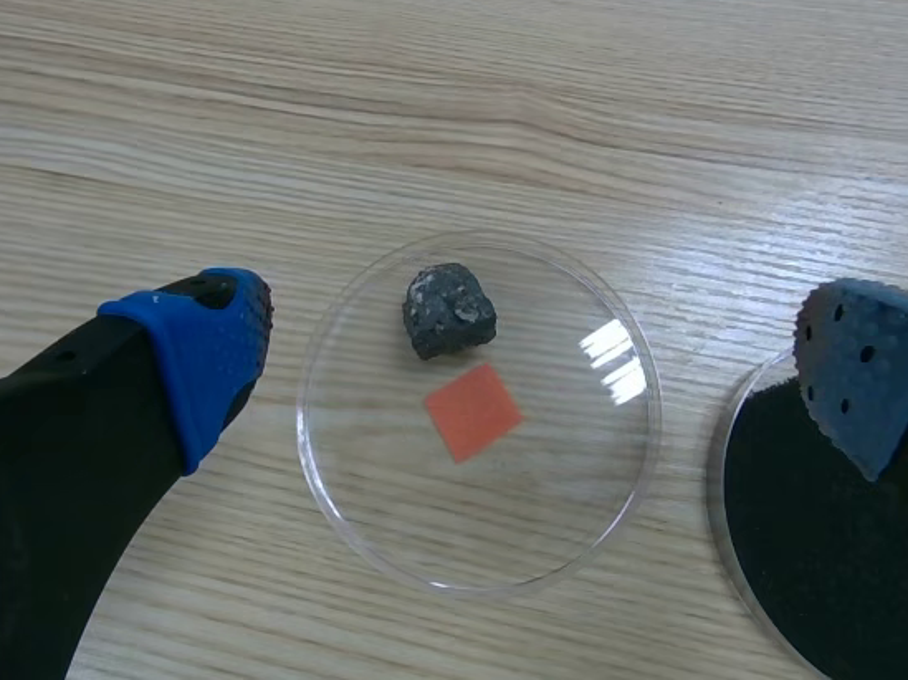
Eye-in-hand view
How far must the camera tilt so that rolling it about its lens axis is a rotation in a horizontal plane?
13°

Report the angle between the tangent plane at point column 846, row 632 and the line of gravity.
87°

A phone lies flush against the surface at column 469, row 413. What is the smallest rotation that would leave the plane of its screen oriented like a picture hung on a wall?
90°

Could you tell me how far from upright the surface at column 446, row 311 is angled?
84°

